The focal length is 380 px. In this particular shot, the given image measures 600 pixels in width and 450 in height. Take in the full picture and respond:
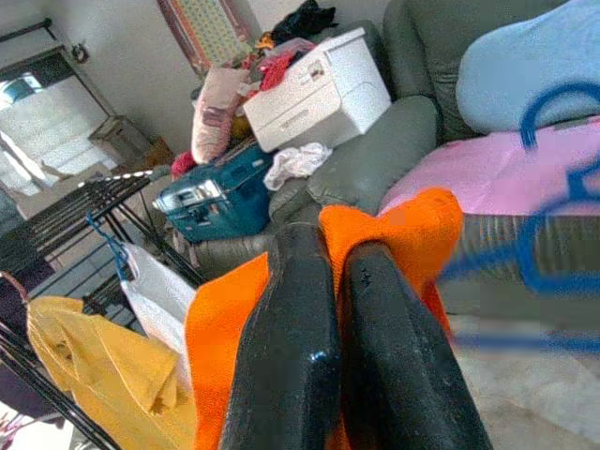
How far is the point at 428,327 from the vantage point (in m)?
0.06

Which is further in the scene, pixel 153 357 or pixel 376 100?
pixel 376 100

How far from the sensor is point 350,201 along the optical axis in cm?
100.3

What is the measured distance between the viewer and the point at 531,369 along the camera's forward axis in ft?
2.98

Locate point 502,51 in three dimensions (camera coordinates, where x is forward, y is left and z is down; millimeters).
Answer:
(1016, -549, -470)

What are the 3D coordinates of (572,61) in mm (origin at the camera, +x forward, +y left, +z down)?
(904, -660, -394)

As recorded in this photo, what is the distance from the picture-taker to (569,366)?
2.857 feet

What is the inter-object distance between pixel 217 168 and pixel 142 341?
68.9cm

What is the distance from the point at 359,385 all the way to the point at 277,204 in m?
1.18

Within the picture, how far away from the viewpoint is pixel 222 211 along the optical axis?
1370mm

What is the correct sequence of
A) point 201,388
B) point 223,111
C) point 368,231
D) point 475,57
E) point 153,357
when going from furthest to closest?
1. point 223,111
2. point 475,57
3. point 153,357
4. point 201,388
5. point 368,231

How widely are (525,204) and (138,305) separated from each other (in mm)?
809

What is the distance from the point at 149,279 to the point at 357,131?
0.76m

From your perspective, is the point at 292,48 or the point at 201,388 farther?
the point at 292,48

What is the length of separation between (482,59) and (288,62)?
0.57 m

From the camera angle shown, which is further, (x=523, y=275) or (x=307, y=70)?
(x=307, y=70)

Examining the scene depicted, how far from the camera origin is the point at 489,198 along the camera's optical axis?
799 millimetres

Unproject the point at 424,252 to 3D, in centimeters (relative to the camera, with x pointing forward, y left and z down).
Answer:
(9.8, -3.2, 0.8)

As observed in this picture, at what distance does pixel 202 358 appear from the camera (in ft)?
0.35

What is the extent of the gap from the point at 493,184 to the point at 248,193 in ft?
2.54

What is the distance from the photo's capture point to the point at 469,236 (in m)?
0.83

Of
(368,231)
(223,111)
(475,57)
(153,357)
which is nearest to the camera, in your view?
(368,231)

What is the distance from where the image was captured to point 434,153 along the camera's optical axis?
1.14 meters
